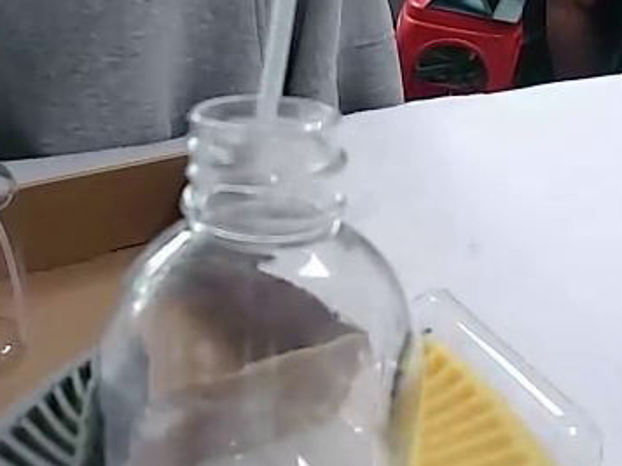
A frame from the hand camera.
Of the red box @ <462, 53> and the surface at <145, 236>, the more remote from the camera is the red box @ <462, 53>.
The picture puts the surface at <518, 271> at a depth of 44 centimeters.
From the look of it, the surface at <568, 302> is 42 centimeters from the camera.
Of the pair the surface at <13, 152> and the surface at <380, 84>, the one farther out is the surface at <380, 84>.
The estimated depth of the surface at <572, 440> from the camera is 35 centimeters.
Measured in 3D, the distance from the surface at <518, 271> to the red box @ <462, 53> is 112 centimeters.
